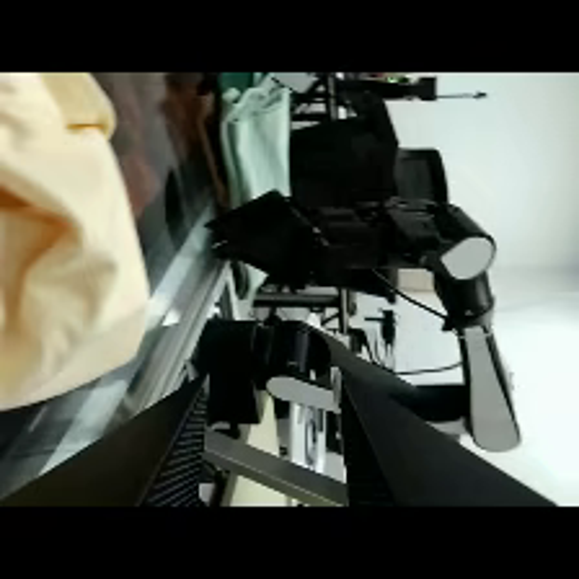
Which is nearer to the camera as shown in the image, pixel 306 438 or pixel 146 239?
pixel 146 239

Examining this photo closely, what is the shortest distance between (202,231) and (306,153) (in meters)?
0.99

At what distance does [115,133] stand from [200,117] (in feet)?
0.85

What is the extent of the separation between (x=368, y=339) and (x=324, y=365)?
259.6 centimetres

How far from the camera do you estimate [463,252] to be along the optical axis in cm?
64.2

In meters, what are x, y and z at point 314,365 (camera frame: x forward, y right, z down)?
(0.818, 0.058, 0.088)

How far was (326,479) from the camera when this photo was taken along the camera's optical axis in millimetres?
586

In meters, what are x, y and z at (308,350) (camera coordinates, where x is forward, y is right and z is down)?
(0.807, 0.051, 0.066)

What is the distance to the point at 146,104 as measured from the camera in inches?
26.32

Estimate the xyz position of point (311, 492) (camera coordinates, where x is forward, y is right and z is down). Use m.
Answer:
(0.566, 0.038, 0.176)

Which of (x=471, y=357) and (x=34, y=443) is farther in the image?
(x=471, y=357)

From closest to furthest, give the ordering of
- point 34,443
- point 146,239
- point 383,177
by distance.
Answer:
1. point 34,443
2. point 146,239
3. point 383,177

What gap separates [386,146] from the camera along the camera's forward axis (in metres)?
1.69

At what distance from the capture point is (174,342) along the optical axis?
0.75m

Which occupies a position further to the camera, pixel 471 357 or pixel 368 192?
pixel 368 192

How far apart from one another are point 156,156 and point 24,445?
14.42 inches

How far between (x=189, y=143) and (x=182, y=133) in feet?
0.10

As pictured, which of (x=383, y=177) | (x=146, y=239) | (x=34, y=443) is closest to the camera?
(x=34, y=443)

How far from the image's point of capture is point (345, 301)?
10.489 feet

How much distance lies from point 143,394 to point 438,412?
367 millimetres

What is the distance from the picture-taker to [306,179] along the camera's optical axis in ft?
5.88

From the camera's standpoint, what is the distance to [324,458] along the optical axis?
2361 mm

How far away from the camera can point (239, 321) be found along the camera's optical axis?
809 mm
